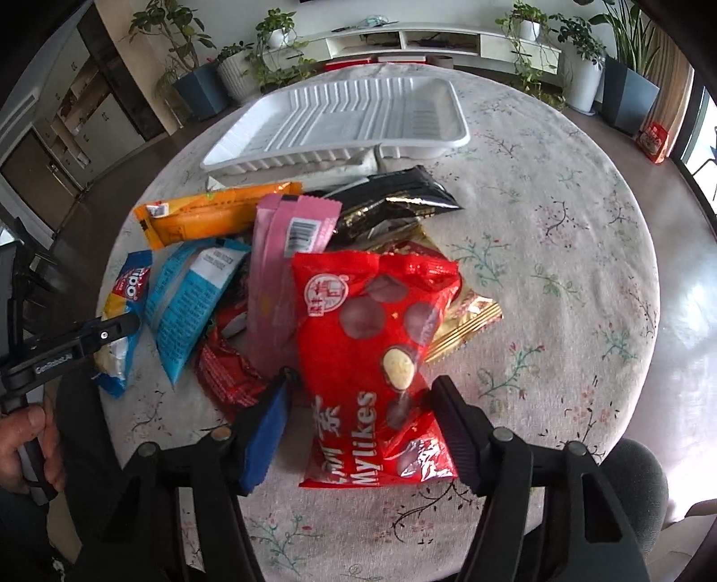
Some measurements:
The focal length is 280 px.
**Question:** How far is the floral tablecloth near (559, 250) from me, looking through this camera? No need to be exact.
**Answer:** 0.16 m

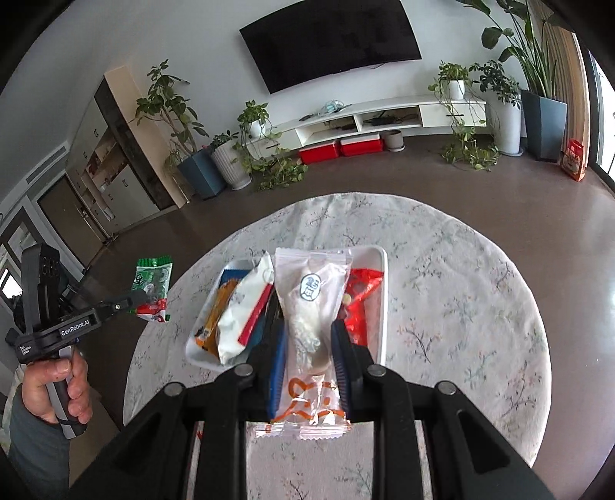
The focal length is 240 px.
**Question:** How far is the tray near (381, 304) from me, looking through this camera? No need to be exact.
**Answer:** 0.25 m

